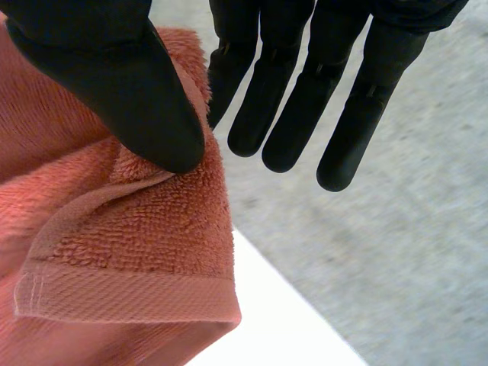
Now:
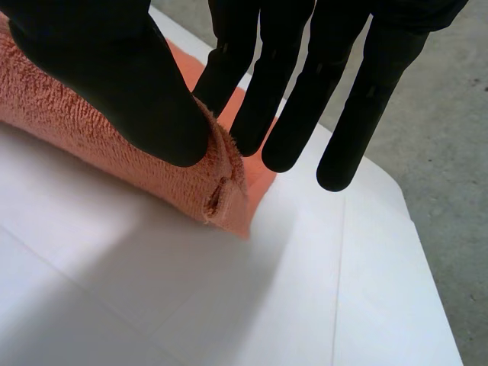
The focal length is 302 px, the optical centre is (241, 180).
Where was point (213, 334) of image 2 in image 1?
out of view
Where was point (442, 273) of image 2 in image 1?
out of view
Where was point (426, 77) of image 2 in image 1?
[413, 293]
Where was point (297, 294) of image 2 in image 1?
out of view
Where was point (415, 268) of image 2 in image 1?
out of view
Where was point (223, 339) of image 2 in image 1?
out of view
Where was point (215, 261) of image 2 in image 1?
out of view
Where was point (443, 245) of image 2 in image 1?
out of view
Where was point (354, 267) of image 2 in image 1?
out of view
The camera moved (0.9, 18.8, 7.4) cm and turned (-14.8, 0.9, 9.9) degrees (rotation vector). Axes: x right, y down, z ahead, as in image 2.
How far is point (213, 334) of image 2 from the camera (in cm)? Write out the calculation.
Same point in image 1: out of view, so can't triangulate
Estimated depth ≈ 15.2 cm
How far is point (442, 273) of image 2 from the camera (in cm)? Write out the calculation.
Same point in image 1: out of view, so can't triangulate
Estimated depth ≈ 67.5 cm
